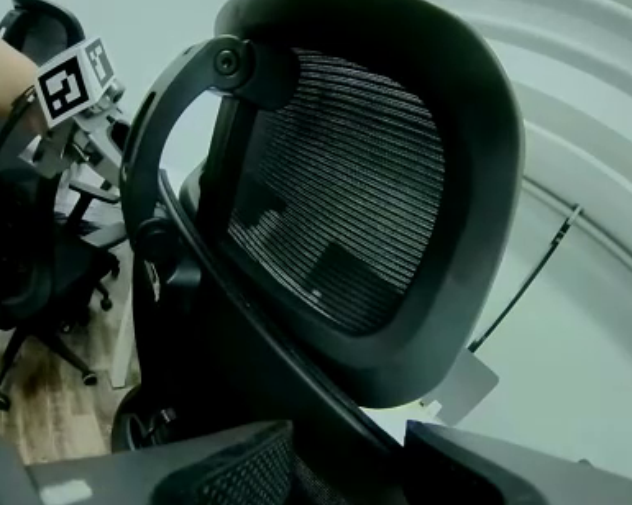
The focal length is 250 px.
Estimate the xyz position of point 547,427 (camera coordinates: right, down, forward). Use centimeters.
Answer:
(91.2, 65.5, 56.6)

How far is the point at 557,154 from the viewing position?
703 millimetres

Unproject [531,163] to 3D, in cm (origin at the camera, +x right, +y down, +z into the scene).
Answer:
(87.2, -42.4, 81.9)

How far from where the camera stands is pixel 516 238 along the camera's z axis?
87.6 centimetres

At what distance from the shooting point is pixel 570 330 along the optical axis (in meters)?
0.642

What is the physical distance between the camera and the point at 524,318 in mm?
768

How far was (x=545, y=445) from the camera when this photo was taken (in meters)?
0.539

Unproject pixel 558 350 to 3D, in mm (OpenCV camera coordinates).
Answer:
(949, 340, 647)

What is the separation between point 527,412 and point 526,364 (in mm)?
203

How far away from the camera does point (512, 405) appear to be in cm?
68.2

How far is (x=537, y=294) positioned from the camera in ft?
2.505

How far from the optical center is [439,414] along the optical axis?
618 millimetres

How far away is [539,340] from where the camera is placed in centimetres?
70.8
